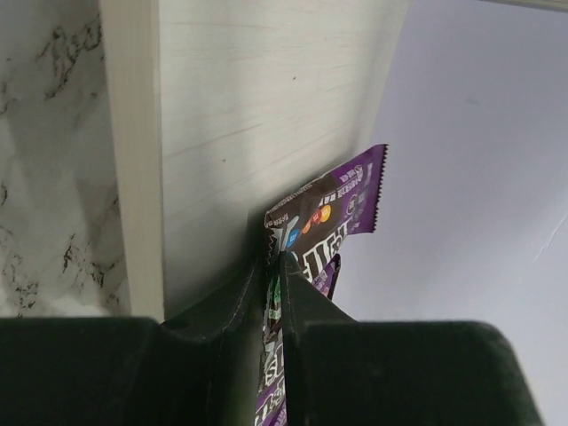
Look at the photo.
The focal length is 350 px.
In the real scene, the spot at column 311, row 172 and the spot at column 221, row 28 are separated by 9.7 cm, point to point.
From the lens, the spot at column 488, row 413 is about 2.8 cm away.
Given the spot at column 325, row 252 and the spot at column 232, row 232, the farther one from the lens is the spot at column 325, row 252.
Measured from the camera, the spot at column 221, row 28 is 7.8 cm away.
